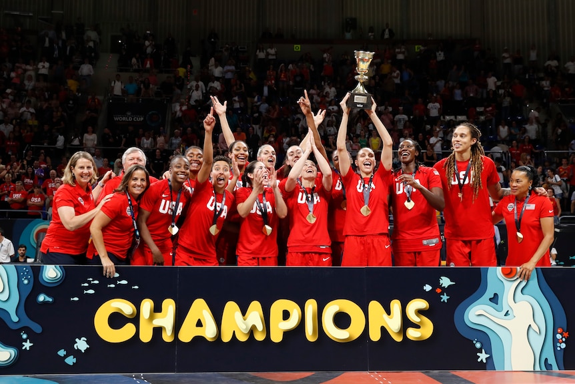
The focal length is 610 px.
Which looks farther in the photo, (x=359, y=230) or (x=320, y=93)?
(x=320, y=93)

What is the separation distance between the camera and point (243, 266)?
19.3 feet

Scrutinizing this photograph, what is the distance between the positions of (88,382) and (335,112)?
49.0ft

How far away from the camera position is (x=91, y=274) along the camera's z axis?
5.74 meters

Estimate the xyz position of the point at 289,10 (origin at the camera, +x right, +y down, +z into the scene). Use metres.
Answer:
(0.09, -7.29, 24.67)

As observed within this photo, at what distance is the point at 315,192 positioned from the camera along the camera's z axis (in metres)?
6.90

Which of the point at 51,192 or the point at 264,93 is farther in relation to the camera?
the point at 264,93

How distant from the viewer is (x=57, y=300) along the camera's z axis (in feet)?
18.7

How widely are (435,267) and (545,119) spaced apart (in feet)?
51.8

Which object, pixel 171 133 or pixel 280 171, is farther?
pixel 171 133

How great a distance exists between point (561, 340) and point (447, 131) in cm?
1346

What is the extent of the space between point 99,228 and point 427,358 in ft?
11.0

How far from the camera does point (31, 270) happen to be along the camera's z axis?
5.70m

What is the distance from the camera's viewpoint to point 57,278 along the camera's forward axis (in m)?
5.71

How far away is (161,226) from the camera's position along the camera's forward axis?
658 cm

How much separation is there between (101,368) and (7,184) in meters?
10.6

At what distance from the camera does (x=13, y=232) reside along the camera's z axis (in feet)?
41.8

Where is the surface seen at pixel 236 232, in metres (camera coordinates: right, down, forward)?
(-0.58, 0.46, 6.98)

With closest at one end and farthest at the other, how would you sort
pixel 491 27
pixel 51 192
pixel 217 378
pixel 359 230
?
pixel 217 378 → pixel 359 230 → pixel 51 192 → pixel 491 27

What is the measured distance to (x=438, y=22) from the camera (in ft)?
80.4

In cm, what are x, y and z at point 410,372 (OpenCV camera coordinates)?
(117, 171, 582)

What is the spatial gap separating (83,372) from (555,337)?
14.7 feet

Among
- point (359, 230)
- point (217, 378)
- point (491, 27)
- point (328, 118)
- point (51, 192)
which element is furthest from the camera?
point (491, 27)
